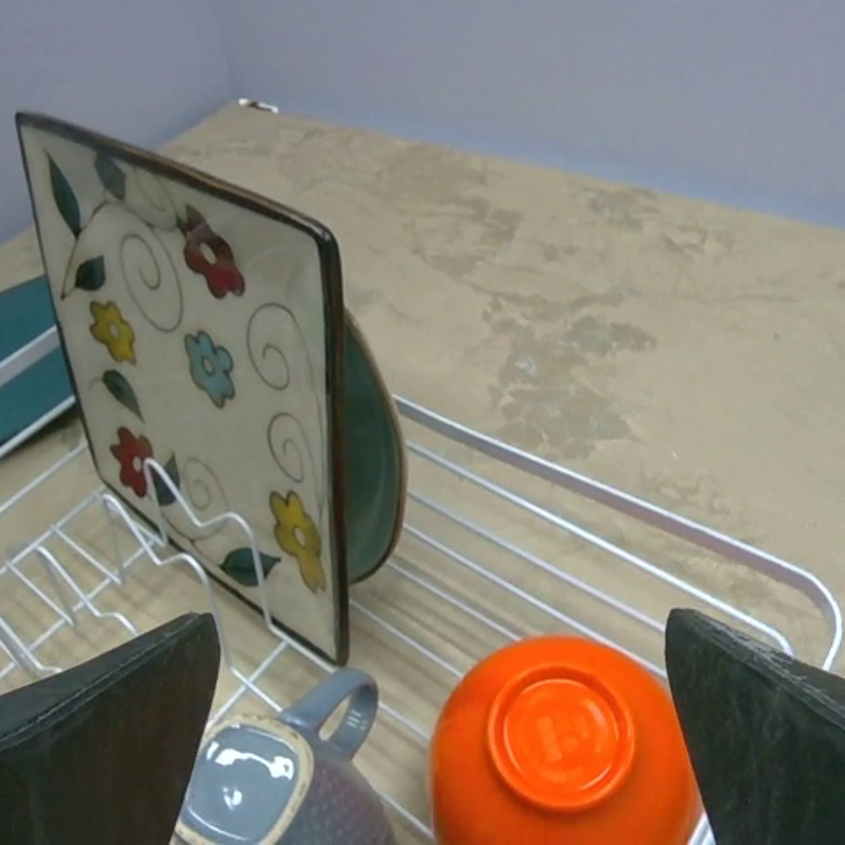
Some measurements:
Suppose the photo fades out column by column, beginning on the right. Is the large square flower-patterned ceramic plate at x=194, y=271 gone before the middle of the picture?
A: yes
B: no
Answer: B
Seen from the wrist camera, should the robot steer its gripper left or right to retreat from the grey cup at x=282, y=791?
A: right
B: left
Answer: A
